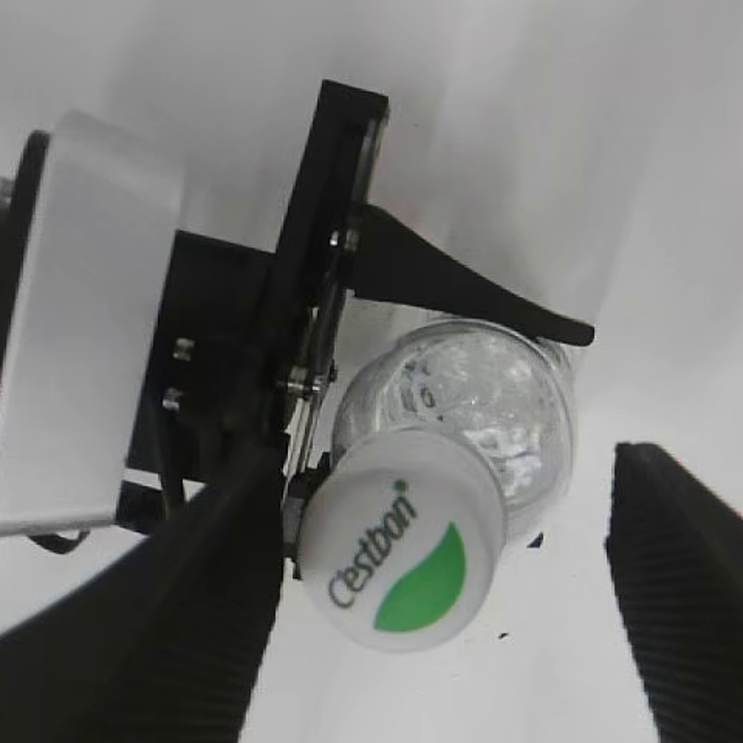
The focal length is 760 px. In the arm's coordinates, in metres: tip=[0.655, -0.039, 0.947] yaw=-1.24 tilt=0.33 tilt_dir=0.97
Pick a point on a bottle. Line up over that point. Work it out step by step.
Bottle: pixel (460, 496)
Spot straight below the gripper: (448, 502)
Gap right in the picture ~ 0.004 m
Gap up in the picture ~ 0.005 m
Picture right, in the arm's axes = (cos(yaw), sin(yaw)) = (cos(-1.24), sin(-1.24)) = (0.325, -0.946)
Picture up, in the arm's axes = (-sin(yaw), cos(yaw)) = (0.946, 0.325)
Move = gap right * picture right + gap up * picture up = 0.004 * (0.325, -0.946) + 0.005 * (0.946, 0.325) = (0.006, -0.002) m
New position = tip + move = (0.655, -0.039) + (0.006, -0.002) = (0.661, -0.041) m
Distance to move = sqrt(0.006**2 + (-0.002)**2) = 0.006 m
Lined up before moving (within 0.02 m)? 0.006 < 0.02, so yes
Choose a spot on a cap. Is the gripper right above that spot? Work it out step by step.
Cap: pixel (406, 525)
Spot straight below the gripper: (448, 502)
Gap right in the picture ~ -0.003 m
Gap up in the picture ~ 0.002 m
Picture right, in the arm's axes = (cos(yaw), sin(yaw)) = (cos(-1.24), sin(-1.24)) = (0.325, -0.946)
Picture up, in the arm's axes = (-sin(yaw), cos(yaw)) = (0.946, 0.325)
Move = gap right * picture right + gap up * picture up = -0.003 * (0.325, -0.946) + 0.002 * (0.946, 0.325) = (0.001, 0.003) m
New position = tip + move = (0.655, -0.039) + (0.001, 0.003) = (0.656, -0.036) m
Distance to move = sqrt(0.001**2 + 0.003**2) = 0.003 m
Lined up (within 0.02 m)? 0.003 < 0.02, so yes
